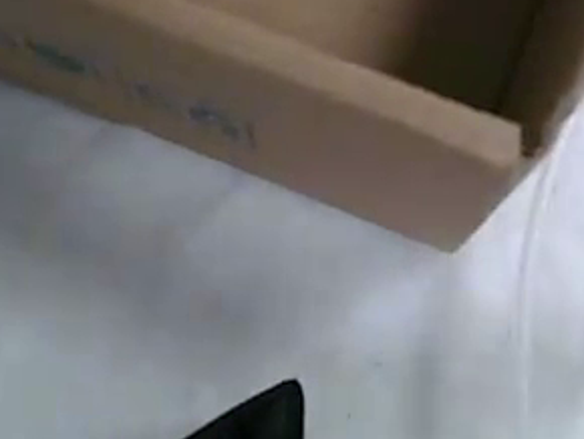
1. please estimate depth for pixel 576,204
I need it in cm. No need to be exact.
It's about 16 cm away.
2. Pixel 228,180 is it farther from camera than pixel 290,101?
yes
3. Depth of pixel 202,196 from the viewer (cm)? No need to be exact.
Depth: 16 cm.
4. Can you measure pixel 5,117 to pixel 202,196 (cm)? No need to be exact.
4 cm or so.
5. From where this photo was taken, how far away is pixel 327,301 (cm)? No need to be exact.
Around 16 cm.
6. what depth is pixel 5,117 at
I need it in cm. No need to be exact.
I'd say 17 cm.
7. I'd like to know the distance between pixel 466,31 and pixel 290,101. I need it in cm. No need to be exact.
I get 6 cm.
